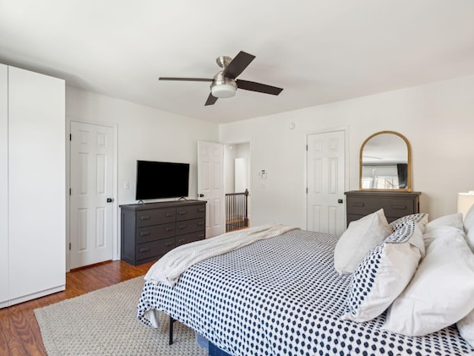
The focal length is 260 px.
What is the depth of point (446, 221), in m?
1.853
